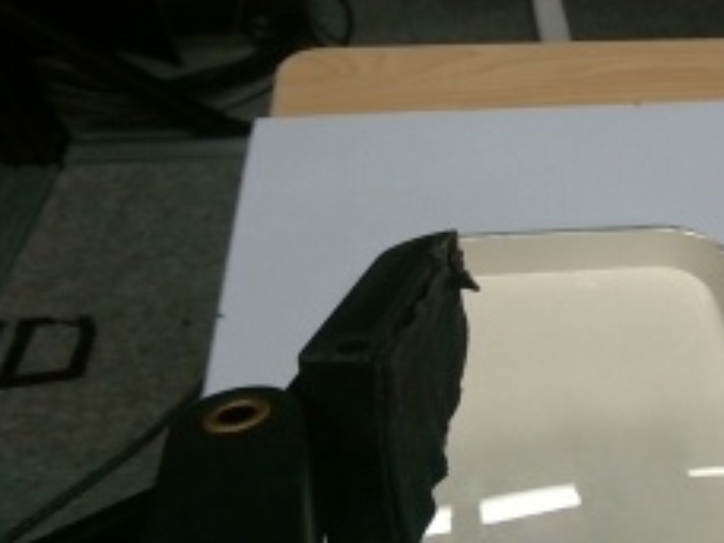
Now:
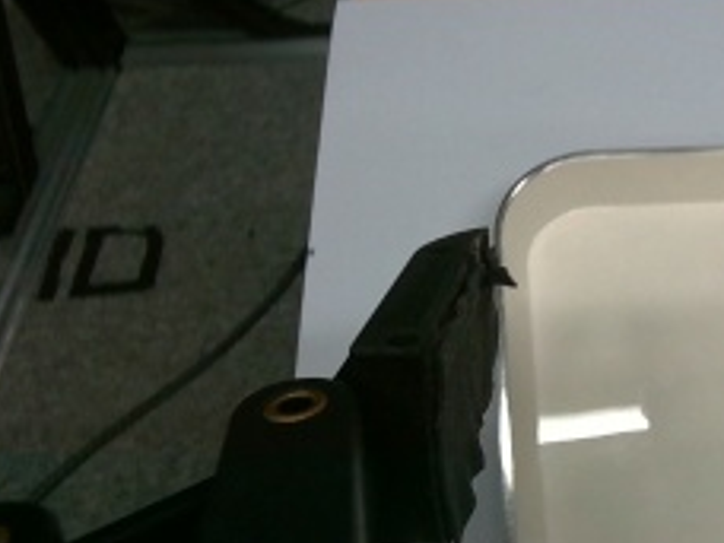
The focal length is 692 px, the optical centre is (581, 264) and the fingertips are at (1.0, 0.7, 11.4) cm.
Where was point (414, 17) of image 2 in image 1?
[318, 133]
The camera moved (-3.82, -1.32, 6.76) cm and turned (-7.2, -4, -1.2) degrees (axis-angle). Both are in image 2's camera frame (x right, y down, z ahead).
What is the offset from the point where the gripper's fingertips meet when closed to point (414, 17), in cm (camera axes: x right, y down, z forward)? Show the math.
Same point in image 1: (318, 133)
Lens distortion: small
With the camera's turn undone = (318, 133) rotated by (7.2, 4, 1.2) degrees = (368, 39)
Shift in x = 368 - 414 = -46 px
Pixels from centre = 368 - 581 = -213 px
Depth = (focal length × move right - pixels from centre × move ahead) / shift = (692 × (-3.82) - (-213) × 6.76) / (-46) = (-2643.44 - (-1439.88)) / (-46) = -1203.56 / (-46) = 26.2 cm
Right of the camera = (x - centre x) × depth / focal length = (414 - 581) × 26.2 / 692 = -6.3 cm
Down from the camera = (y - centre y) × depth / focal length = (17 - 264) × 26.2 / 692 = -9.4 cm
Offset = (right, down, depth) - fingertips = (-6.3, -9.4, 26.2) - (1.0, 0.7, 11.4) = (-7.3, -10.1, 14.8) cm
Between the fingers? no
